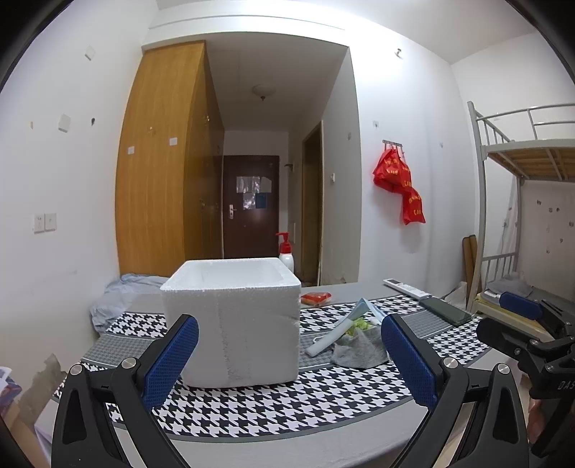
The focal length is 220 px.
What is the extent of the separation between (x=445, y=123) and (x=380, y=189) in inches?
50.12

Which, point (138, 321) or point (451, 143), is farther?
point (451, 143)

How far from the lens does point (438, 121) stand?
1.577 metres

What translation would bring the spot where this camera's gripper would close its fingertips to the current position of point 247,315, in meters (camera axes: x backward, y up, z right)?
(-0.131, -0.044, -0.051)

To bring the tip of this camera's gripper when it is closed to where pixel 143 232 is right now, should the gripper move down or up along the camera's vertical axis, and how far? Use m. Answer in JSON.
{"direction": "up", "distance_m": 0.166}

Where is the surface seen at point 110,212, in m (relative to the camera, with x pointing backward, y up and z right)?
(-1.212, 0.279, -1.307)

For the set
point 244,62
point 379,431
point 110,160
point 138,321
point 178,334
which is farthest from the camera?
point 244,62

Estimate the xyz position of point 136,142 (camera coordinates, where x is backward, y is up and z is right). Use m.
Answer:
(-1.222, 0.817, -1.153)

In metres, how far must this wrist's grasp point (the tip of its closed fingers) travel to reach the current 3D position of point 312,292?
0.578

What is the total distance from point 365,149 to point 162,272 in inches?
69.68

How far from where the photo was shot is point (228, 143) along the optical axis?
3691 mm

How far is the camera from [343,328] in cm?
40.1

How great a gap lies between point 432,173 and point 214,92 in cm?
258.2

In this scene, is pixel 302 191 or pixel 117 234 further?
pixel 302 191

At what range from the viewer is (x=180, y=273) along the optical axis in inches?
12.14

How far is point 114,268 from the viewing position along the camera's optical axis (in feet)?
4.212

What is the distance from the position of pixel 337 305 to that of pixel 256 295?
38.3 cm

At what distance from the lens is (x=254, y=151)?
381.4 centimetres

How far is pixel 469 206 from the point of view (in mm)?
1807

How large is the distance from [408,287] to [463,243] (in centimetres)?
192.4

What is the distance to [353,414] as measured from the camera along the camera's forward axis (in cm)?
22.3

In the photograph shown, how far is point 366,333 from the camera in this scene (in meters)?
0.374

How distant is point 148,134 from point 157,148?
15.8 cm

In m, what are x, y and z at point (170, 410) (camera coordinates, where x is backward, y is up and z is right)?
(-0.211, -0.217, -0.162)

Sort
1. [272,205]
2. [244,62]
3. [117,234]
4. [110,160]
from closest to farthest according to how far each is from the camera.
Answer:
[110,160]
[117,234]
[244,62]
[272,205]

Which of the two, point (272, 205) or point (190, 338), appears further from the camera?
point (272, 205)

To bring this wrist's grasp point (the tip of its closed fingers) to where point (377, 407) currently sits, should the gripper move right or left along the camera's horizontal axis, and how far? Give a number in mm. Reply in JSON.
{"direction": "right", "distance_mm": 120}
